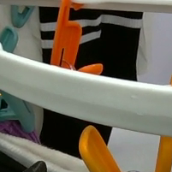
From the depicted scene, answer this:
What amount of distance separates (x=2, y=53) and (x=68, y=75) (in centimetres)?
2.8

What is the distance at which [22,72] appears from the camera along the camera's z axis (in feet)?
0.358

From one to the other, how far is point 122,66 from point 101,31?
50mm

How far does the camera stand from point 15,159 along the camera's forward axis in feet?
0.599

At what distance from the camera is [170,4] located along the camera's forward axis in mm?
151

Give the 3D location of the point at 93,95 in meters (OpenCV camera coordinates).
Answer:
(0.002, 0.003, 0.096)

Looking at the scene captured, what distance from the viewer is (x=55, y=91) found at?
0.103m

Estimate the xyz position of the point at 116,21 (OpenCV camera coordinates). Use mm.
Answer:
(35, -70, 380)

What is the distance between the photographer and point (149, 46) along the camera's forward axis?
46.3 cm

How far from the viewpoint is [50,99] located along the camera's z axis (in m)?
0.106

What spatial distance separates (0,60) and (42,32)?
0.801 ft

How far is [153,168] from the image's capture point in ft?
2.306

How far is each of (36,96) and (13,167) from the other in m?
0.084

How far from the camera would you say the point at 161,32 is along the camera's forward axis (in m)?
0.770

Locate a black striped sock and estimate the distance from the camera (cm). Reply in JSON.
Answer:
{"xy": [103, 29], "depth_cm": 37.8}
